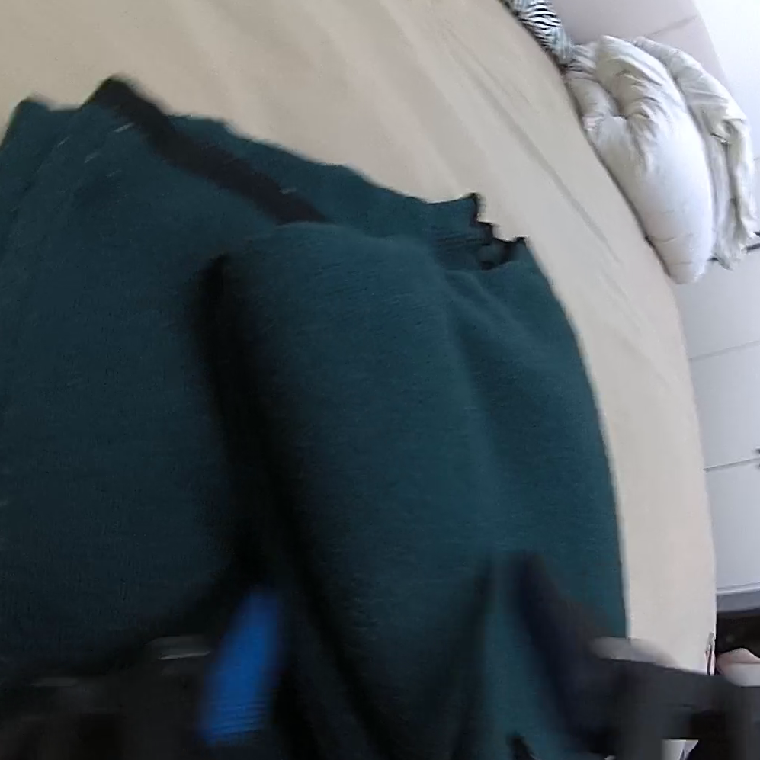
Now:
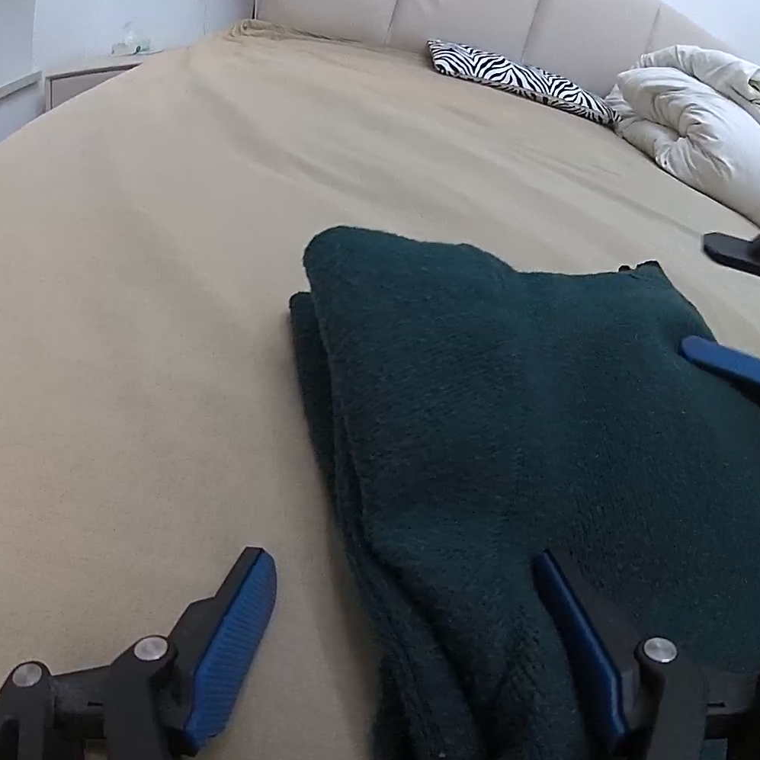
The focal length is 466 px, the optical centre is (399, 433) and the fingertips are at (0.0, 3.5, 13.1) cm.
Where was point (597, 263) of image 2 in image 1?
[437, 181]
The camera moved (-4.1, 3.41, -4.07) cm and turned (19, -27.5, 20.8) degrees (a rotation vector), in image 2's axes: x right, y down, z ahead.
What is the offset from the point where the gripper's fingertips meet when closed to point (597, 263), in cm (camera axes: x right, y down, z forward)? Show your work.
Same point in image 1: (437, 181)
Lens distortion: noticeable, but triangulation still works here
With the camera's turn undone = (437, 181) rotated by (-19, 27.5, -20.8) degrees = (596, 300)
Disparity in y = 300 − 263 = 37 px
Pixels from centre = 300 − 433 = -133 px
Depth = (focal length × move down − pixels from centre × move ahead) / disparity = (466 × 3.41 − (-133) × (-4.07)) / 37 = (1589.06 − 541.31) / 37 = 1047.75 / 37 = 28.3 cm
Right of the camera ≈ 13.6 cm
Down from the camera ≈ -11.7 cm
From the fingertips = (right, down, depth) − fingertips = (13.6, -11.7, 28.3) − (0.0, 3.5, 13.1) = (13.6, -15.2, 15.2) cm
Would the fingertips close on that exact spot? no
